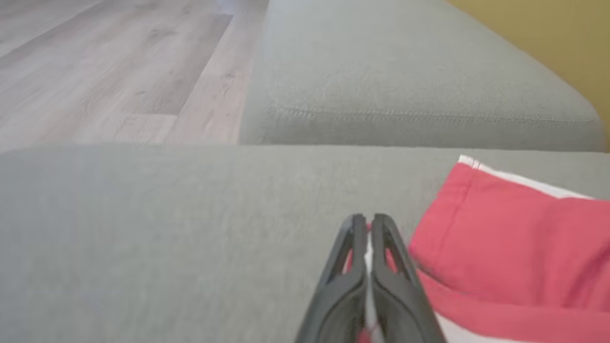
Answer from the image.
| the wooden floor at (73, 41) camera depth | 166.4 centimeters |
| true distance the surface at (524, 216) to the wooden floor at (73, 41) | 188.0 centimeters |
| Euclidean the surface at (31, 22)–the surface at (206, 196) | 207.8 centimeters |
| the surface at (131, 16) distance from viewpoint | 200.9 centimeters |
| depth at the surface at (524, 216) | 22.2 centimeters |
